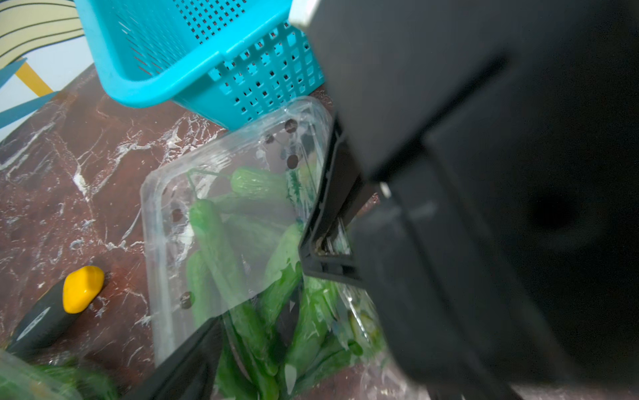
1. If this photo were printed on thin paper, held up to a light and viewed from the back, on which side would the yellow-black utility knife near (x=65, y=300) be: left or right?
Right
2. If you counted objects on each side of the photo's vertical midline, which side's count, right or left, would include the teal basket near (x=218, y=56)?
Left
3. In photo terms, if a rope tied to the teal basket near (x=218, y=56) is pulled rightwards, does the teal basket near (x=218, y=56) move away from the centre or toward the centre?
Toward the centre
